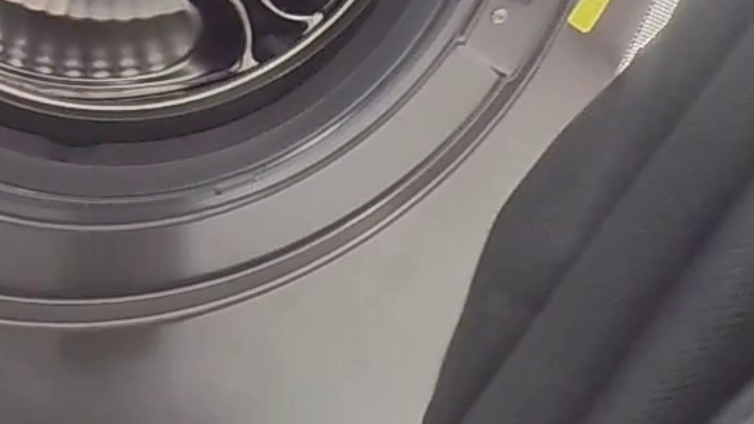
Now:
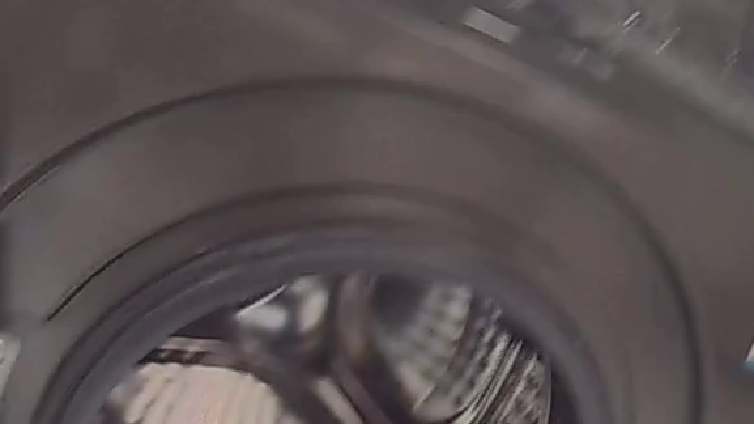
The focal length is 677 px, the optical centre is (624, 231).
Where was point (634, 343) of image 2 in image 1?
out of view
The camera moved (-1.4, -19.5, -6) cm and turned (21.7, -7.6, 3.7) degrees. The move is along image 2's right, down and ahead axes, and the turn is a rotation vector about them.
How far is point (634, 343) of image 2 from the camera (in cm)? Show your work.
Match in image 1: out of view, so can't triangulate
Depth by eye ≈ 39.7 cm
